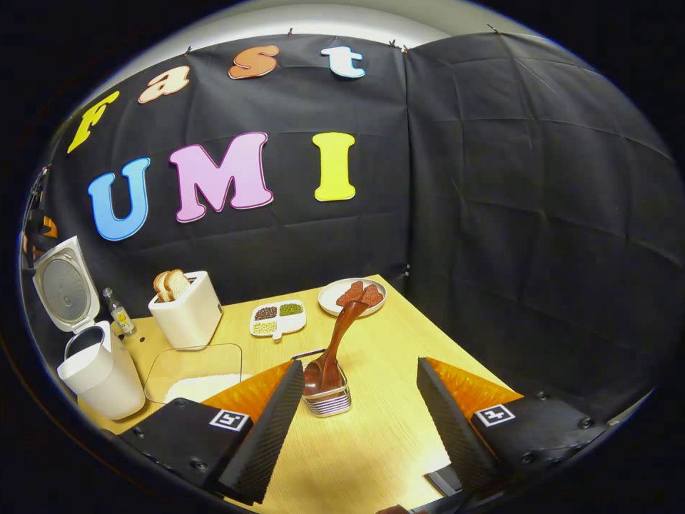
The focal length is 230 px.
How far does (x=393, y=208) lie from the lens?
36.87 inches

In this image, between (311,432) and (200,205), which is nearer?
(311,432)

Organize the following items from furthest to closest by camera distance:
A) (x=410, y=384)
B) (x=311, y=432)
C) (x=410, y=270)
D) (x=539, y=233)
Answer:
(x=410, y=270) → (x=539, y=233) → (x=410, y=384) → (x=311, y=432)

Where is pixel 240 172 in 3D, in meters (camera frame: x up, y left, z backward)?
(0.326, 0.351, -0.676)

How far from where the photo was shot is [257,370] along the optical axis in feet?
1.338

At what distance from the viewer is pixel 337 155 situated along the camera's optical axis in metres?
0.784

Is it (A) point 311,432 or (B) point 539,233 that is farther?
(B) point 539,233

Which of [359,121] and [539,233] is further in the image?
[359,121]

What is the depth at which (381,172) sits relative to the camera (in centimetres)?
87.0

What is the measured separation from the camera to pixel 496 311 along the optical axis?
70.2 centimetres

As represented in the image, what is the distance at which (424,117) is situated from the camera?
2.492 feet

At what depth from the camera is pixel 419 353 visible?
41.9 centimetres

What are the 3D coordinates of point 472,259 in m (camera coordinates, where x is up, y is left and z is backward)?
(-0.008, -0.487, -0.767)

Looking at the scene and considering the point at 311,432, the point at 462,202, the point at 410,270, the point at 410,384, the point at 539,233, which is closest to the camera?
the point at 311,432

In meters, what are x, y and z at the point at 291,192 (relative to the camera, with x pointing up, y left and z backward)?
(0.257, 0.181, -0.766)

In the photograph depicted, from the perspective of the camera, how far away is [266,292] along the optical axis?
0.831 m

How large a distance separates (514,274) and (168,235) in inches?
47.97

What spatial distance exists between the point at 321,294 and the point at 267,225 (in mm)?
334

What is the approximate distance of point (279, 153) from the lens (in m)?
0.706

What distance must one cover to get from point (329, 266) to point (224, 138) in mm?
687

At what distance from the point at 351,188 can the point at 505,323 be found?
2.751ft

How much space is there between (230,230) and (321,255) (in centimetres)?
35.8

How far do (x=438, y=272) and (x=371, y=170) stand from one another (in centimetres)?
55.2
